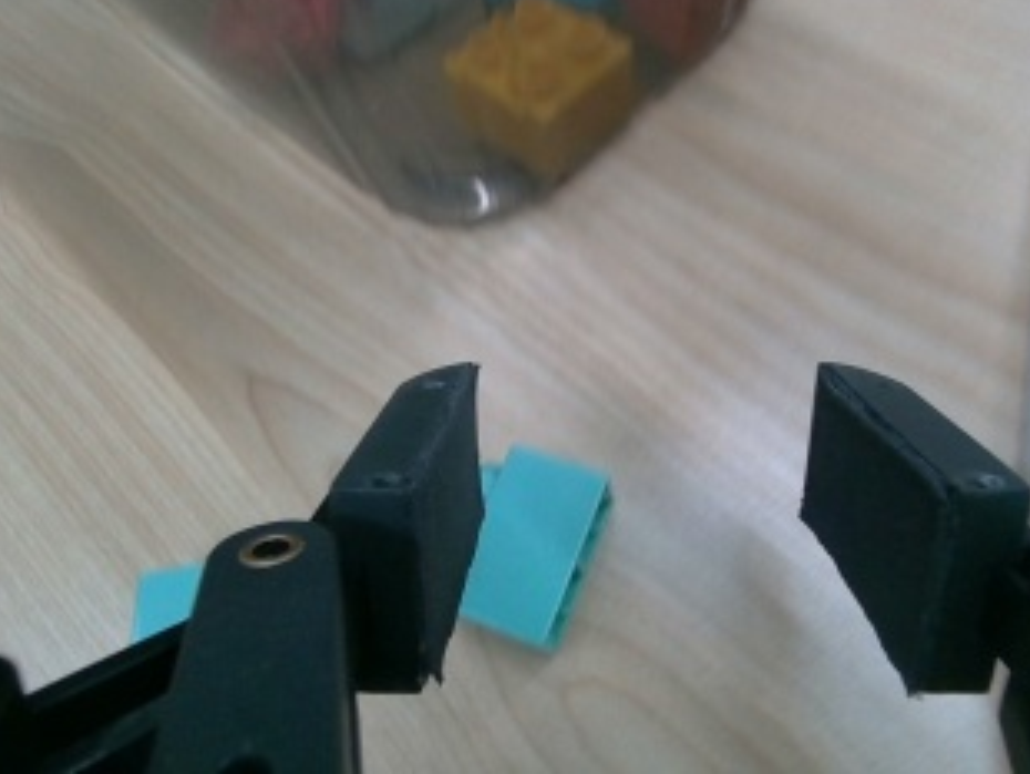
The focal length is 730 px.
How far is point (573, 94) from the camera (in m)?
0.16
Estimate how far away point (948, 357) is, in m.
0.15
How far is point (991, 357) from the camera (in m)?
0.15
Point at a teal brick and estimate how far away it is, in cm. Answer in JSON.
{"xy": [536, 543], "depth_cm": 12.8}
